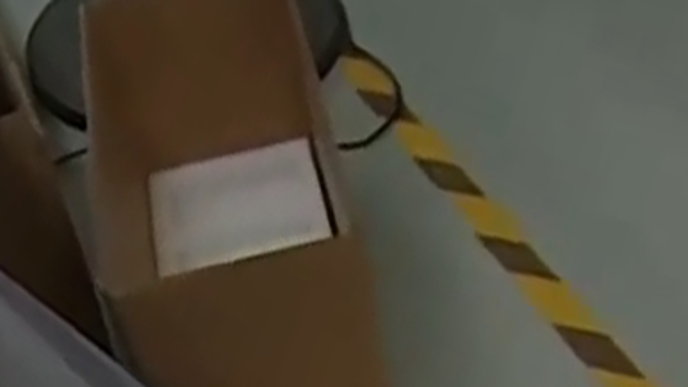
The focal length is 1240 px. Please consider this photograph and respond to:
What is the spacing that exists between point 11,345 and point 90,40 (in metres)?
0.686

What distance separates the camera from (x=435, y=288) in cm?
116.1

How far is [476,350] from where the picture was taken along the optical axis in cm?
118.1

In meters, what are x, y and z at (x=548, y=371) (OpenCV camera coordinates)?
(0.190, 0.166, 1.153)

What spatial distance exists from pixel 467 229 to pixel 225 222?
9.58 inches

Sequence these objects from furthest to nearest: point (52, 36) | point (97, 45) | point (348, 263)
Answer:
point (52, 36)
point (97, 45)
point (348, 263)

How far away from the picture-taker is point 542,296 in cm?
121.6

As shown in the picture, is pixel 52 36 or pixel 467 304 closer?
pixel 467 304

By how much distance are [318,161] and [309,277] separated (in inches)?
7.80

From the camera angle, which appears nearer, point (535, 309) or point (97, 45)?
point (97, 45)

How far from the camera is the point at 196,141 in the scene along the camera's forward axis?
1.478 metres

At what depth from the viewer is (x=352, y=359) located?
1024 millimetres

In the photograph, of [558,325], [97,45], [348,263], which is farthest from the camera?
[558,325]

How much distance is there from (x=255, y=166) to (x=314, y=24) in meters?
0.258

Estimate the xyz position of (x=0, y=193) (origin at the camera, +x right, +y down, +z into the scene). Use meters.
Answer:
(-0.293, 0.000, 1.068)

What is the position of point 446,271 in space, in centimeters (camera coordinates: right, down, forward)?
(9.6, 7.3, 116.1)

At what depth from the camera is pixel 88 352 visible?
18.32 inches

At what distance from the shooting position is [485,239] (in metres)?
1.251

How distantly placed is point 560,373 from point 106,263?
0.448 m

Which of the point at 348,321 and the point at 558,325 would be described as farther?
the point at 558,325

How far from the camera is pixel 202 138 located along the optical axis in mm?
1468

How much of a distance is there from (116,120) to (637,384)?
1.743 feet

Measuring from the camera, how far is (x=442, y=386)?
3.965 ft
